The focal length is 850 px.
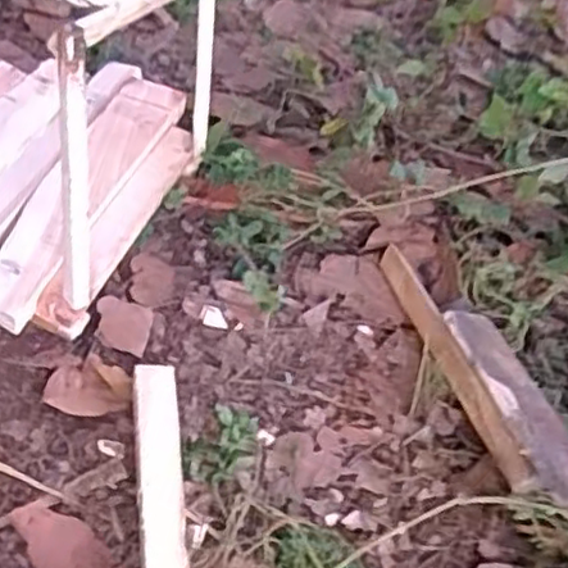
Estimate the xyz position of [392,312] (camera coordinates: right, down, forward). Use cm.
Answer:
(10.4, 2.7, 84.5)

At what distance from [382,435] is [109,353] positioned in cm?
25.1

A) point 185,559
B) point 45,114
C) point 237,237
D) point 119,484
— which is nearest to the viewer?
point 185,559

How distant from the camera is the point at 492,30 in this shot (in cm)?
127.1

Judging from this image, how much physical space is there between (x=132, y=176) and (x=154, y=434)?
295 mm

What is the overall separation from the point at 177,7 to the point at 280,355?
557 millimetres

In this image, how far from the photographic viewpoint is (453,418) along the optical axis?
763mm

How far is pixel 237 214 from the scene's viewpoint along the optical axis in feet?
2.85

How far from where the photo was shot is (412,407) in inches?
30.18

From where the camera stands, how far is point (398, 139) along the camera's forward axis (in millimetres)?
952

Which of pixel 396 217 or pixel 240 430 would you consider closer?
pixel 240 430

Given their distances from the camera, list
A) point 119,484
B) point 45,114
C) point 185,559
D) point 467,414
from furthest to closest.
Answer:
point 45,114 → point 467,414 → point 119,484 → point 185,559

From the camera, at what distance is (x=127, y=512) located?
2.147 feet

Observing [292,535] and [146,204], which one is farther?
[146,204]

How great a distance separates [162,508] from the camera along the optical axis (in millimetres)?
637

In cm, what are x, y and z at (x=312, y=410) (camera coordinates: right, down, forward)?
(2.3, 11.2, 75.7)

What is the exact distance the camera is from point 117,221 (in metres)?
0.80

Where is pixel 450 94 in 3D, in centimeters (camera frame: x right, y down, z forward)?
(20.6, -23.9, 109.3)

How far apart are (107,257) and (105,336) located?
7.5cm

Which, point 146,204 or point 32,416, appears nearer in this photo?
point 32,416

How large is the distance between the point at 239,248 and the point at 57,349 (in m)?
0.20

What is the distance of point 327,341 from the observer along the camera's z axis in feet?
2.66

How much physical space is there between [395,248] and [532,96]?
0.802 feet
